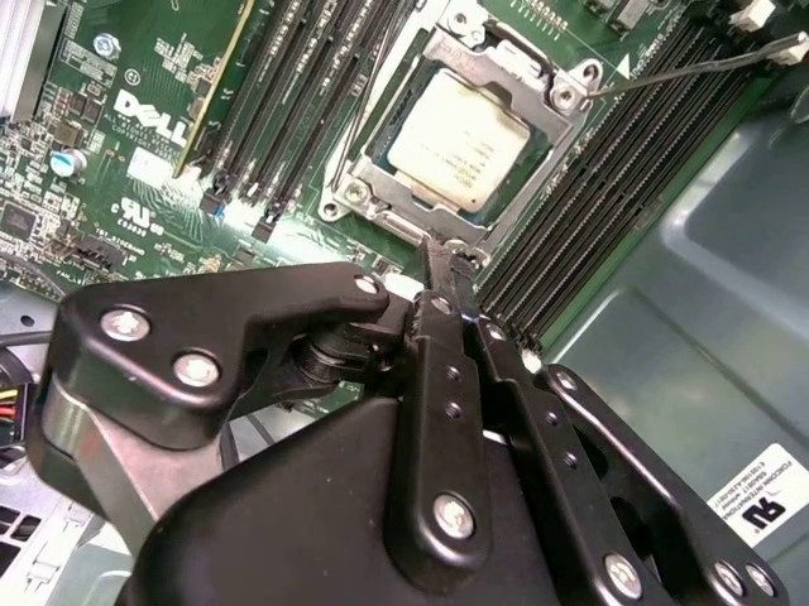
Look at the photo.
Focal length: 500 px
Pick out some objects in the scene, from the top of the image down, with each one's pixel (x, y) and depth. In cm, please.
- metal CPU socket bracket: [486, 52], 16.9 cm
- black square chip: [77, 102], 17.4 cm
- black square chip: [92, 110], 17.6 cm
- green motherboard: [161, 138], 18.3 cm
- silver capacitor: [67, 163], 17.6 cm

